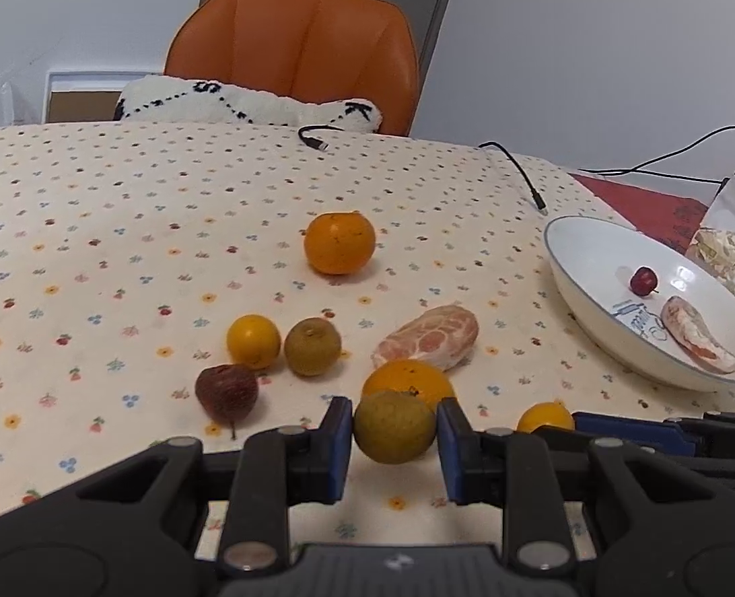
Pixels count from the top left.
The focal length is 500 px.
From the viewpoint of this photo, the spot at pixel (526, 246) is 0.412 m away.
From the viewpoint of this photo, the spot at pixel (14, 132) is 0.381 m away.
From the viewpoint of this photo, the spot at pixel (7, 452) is 0.153 m away.
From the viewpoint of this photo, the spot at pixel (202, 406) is 0.193 m away.
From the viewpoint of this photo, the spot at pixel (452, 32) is 1.631 m away.
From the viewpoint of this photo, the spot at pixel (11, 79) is 1.220 m away.
